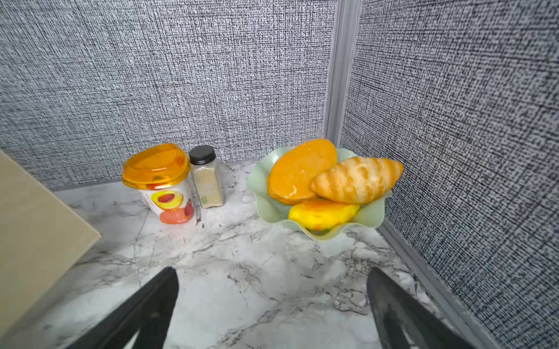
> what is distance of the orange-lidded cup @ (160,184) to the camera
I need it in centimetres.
28
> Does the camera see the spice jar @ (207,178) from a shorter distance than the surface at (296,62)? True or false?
True.
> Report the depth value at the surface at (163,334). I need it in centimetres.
8
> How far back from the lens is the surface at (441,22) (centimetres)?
27
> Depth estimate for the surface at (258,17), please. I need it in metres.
0.37
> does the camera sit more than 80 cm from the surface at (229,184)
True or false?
False.
